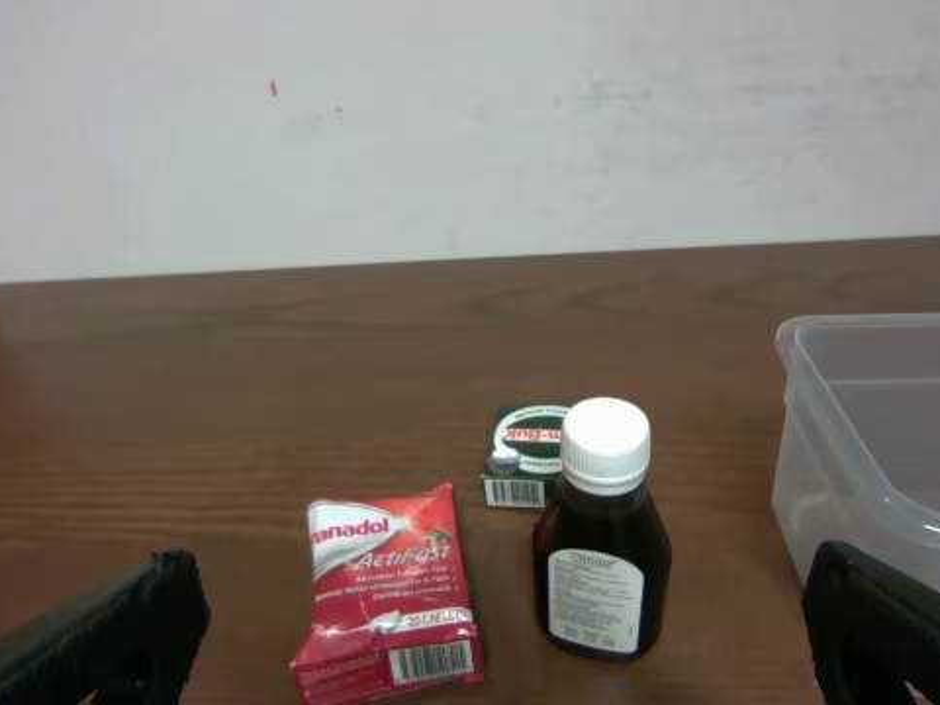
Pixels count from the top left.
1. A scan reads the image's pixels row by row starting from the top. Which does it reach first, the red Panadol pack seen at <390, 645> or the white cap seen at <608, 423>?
The white cap
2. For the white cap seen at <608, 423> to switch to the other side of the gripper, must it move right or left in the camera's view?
Left
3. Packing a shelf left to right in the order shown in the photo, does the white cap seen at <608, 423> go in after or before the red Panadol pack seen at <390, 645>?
After
